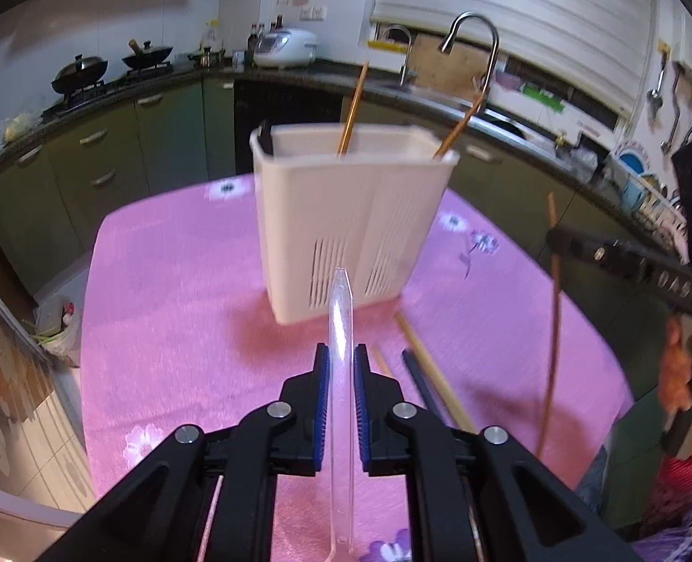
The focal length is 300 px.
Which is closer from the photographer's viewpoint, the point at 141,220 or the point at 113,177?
the point at 141,220

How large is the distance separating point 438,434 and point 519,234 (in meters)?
0.922

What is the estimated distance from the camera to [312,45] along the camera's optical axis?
1.099m

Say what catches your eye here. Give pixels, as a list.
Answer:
- clear plastic spoon [341,399]

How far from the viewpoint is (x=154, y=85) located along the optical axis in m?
0.940

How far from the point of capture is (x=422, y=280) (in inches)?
12.93

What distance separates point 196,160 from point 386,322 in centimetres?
163.5

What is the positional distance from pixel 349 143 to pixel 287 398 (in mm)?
194

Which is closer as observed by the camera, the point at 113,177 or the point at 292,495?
the point at 292,495

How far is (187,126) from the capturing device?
124.8 centimetres

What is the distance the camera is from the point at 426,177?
191 millimetres

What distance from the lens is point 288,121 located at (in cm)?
105.8

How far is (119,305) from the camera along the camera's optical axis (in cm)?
24.1

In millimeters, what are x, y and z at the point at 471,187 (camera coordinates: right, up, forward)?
(388, 289, 824)

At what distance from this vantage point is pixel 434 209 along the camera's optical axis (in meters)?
0.221

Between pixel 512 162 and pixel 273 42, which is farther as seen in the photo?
pixel 273 42

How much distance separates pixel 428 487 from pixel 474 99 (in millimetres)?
1375

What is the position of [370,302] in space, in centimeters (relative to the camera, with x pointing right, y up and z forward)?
(2.5, -2.1, 29.0)
